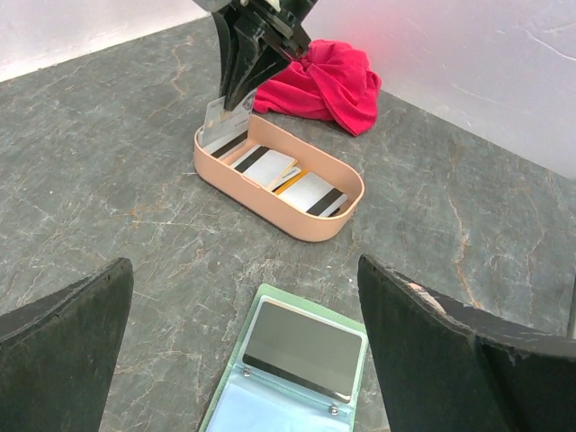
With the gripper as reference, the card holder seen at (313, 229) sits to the right.
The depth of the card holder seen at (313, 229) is 15.1 inches.
